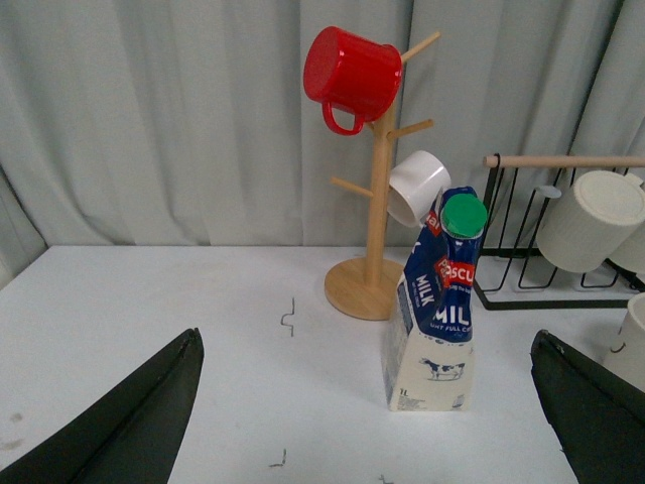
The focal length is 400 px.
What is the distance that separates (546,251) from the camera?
480 millimetres

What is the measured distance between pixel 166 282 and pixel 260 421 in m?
0.268

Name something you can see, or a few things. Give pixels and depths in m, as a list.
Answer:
- mug tree (377, 226): 0.474 m
- milk (432, 338): 0.306 m

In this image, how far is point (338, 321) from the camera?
487 millimetres

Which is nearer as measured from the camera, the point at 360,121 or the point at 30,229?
the point at 360,121

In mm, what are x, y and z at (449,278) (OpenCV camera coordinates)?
(92, 22, 291)

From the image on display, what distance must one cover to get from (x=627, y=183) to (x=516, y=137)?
0.469ft

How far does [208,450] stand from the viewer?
13.51 inches

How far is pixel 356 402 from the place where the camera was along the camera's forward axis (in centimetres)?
38.6

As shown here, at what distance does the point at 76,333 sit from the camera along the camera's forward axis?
1.533ft

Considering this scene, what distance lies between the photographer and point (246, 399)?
389mm

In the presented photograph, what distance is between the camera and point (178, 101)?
0.488 metres

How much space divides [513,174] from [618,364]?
25.4 centimetres

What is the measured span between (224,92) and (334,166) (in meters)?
0.163

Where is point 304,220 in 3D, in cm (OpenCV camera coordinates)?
(-2.6, -4.1, 59.0)

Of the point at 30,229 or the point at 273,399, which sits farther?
the point at 30,229

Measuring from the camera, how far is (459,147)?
20.54 inches

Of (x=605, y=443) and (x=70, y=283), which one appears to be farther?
(x=70, y=283)
